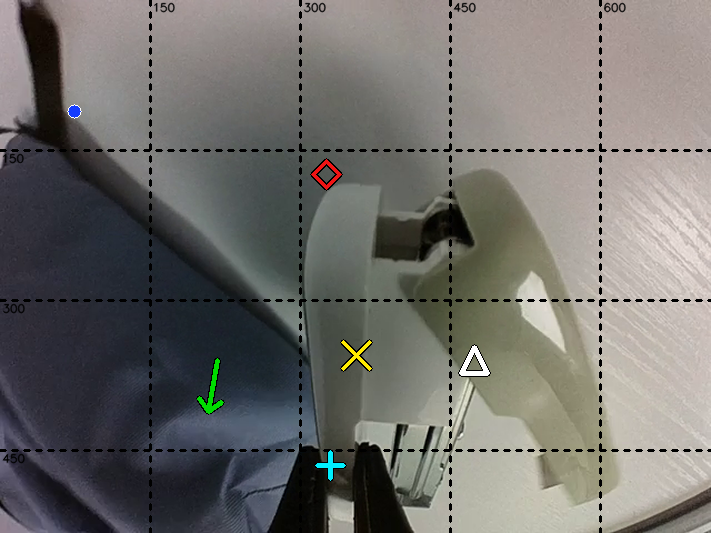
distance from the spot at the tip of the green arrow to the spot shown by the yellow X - 9 cm
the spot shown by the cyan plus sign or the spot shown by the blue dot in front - the spot shown by the cyan plus sign
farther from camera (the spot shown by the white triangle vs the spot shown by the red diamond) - the spot shown by the red diamond
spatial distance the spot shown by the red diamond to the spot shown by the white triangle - 8 cm
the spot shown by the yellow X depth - 6 cm
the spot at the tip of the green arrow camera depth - 12 cm
